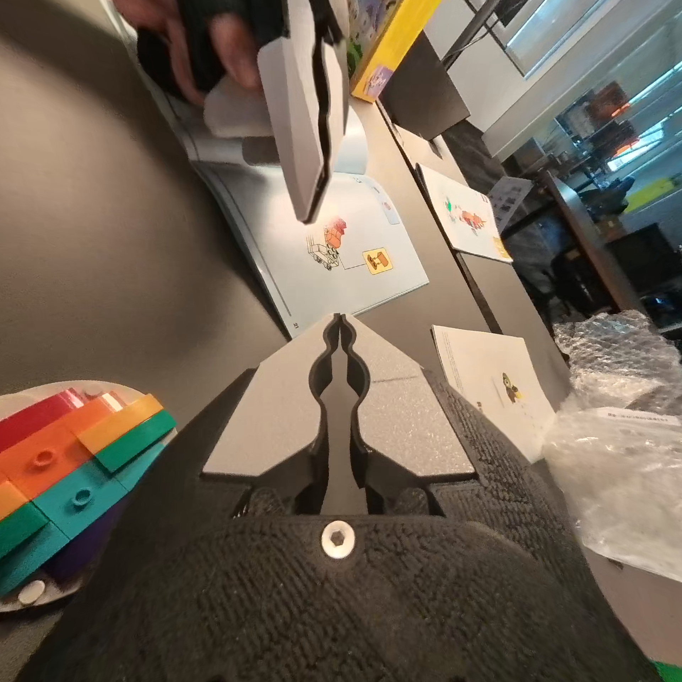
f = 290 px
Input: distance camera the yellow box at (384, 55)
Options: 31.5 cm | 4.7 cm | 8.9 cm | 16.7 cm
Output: 31.5 cm
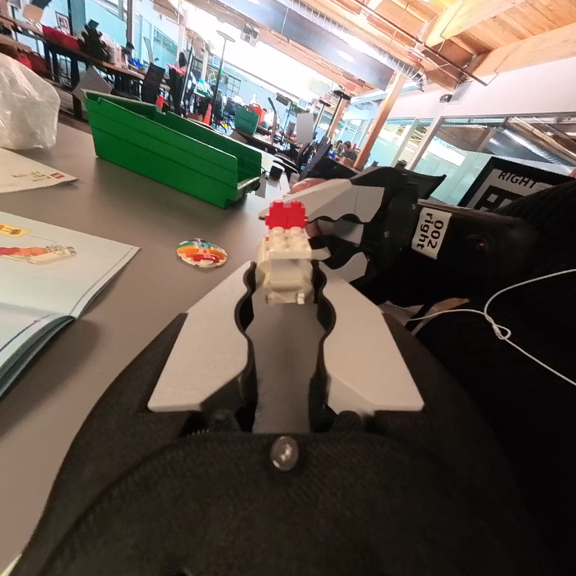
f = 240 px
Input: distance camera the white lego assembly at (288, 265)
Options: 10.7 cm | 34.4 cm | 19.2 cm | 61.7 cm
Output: 10.7 cm
